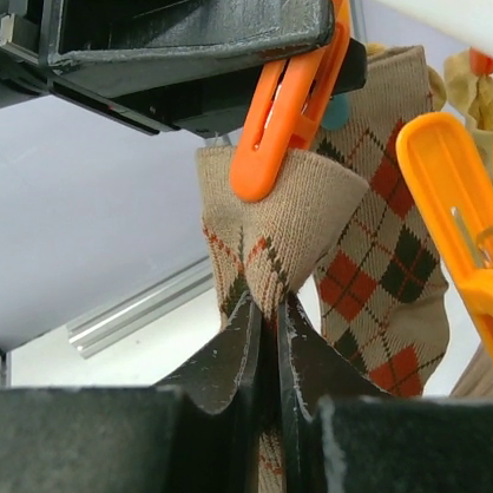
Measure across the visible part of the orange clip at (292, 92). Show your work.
True size: about 2.1 cm
Edges: (258, 81), (327, 105)
Size in the image = sqrt((327 - 258)^2 + (105 - 81)^2) = 73 px
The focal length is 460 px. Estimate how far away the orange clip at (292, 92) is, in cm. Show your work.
Distance = focal length * true size / size in the image = 460 * 2.1 / 73 = 13.2 cm
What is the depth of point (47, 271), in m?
0.73
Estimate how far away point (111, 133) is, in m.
0.67
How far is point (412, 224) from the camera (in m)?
0.20
